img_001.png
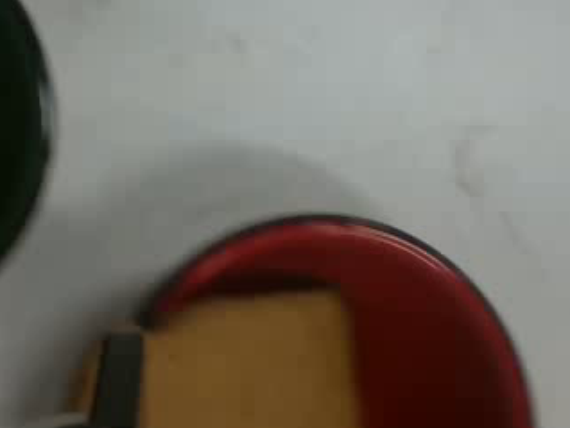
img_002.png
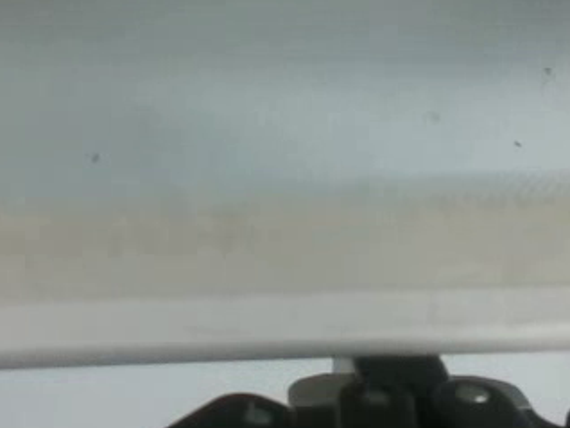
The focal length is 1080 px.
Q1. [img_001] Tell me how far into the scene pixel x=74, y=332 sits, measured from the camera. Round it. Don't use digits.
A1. thirty-nine centimetres

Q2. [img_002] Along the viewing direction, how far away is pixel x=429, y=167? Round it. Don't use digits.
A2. thirty-five centimetres

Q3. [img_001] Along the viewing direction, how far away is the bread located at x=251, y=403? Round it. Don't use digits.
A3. thirty-four centimetres

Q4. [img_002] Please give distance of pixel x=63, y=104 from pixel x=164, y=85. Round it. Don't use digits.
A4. three centimetres

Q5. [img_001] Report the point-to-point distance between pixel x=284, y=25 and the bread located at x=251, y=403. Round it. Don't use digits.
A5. sixteen centimetres

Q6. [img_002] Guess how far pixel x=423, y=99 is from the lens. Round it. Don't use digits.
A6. thirty-six centimetres

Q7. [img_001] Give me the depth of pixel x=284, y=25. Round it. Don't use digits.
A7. forty-two centimetres

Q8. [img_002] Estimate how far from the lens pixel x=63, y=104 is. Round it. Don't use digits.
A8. thirty-four centimetres

